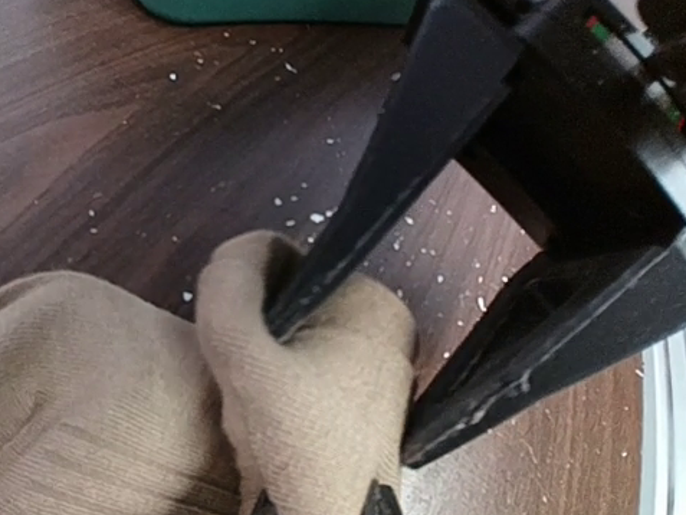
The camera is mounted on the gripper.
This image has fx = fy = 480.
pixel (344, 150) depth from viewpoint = 21.1 cm
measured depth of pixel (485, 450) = 14.9 cm
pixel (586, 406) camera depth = 18.6 cm
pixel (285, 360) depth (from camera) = 9.3 cm
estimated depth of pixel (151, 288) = 13.1 cm
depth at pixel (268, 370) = 9.0 cm
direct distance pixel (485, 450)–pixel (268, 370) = 9.7 cm
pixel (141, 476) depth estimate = 9.0 cm
